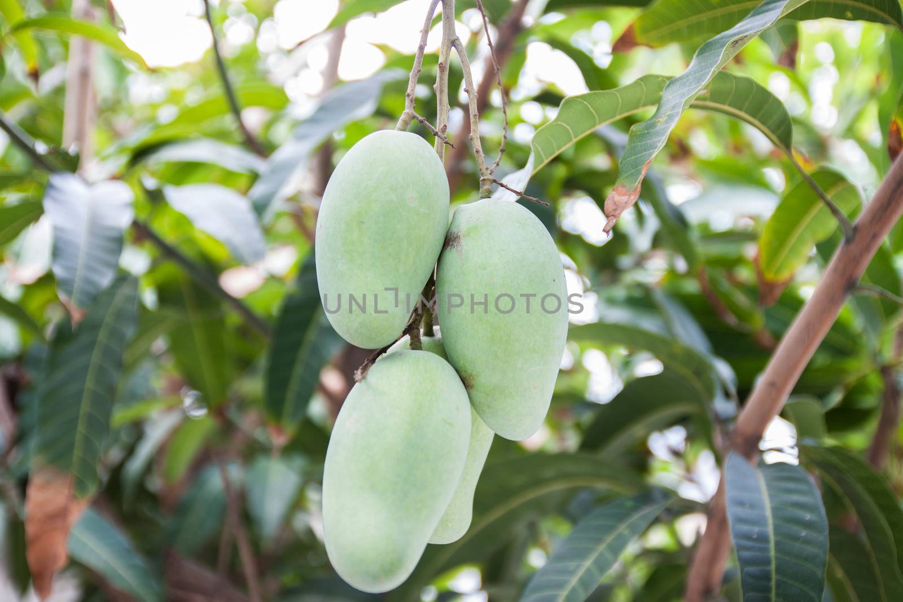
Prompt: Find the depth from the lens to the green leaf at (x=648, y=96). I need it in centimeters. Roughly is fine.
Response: Roughly 66 centimeters.

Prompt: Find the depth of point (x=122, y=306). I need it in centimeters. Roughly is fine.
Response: Roughly 96 centimeters.

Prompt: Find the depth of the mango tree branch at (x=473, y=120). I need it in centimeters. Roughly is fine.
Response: Roughly 54 centimeters.

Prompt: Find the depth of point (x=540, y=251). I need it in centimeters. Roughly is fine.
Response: Roughly 53 centimeters.

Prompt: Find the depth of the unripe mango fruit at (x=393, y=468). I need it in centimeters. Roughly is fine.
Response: Roughly 50 centimeters.

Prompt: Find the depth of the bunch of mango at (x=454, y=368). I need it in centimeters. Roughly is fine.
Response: Roughly 53 centimeters.

